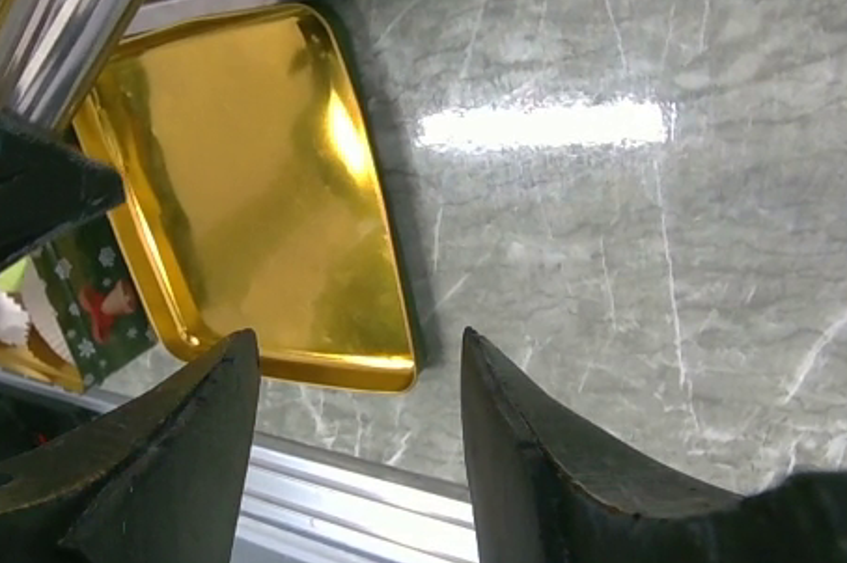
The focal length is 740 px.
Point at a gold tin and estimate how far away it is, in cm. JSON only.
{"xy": [249, 224], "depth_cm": 36.1}
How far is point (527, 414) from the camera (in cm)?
9.9
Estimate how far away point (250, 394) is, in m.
0.14
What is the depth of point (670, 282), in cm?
25.8
